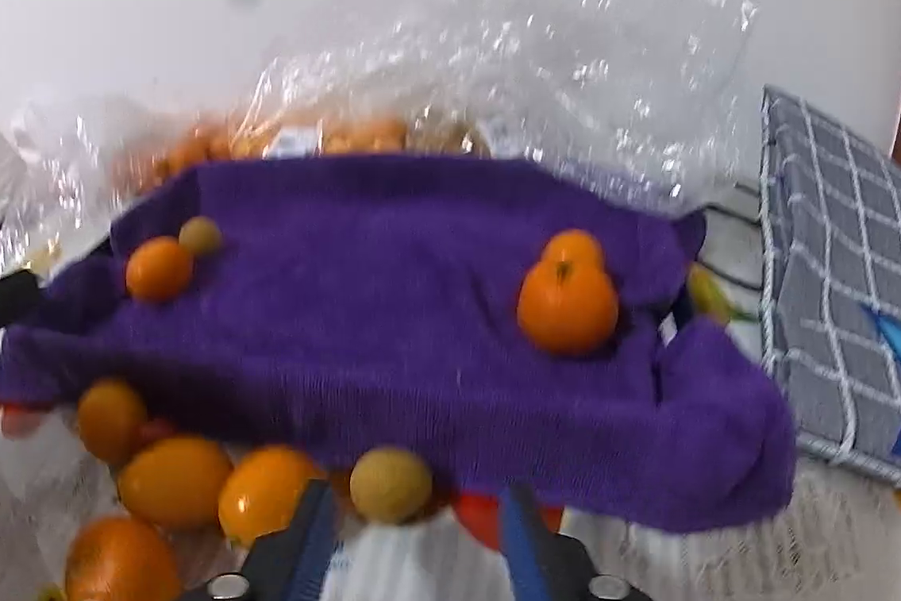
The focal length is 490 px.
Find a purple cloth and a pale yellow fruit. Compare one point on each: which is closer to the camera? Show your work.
Purple cloth: pixel (377, 306), depth ≈ 23.3 cm
Pale yellow fruit: pixel (390, 487), depth ≈ 14.7 cm
Comparison: 14.7 < 23.3
Closer: pale yellow fruit
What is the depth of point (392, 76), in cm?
36.5
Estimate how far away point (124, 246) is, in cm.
26.6
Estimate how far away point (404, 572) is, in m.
0.14
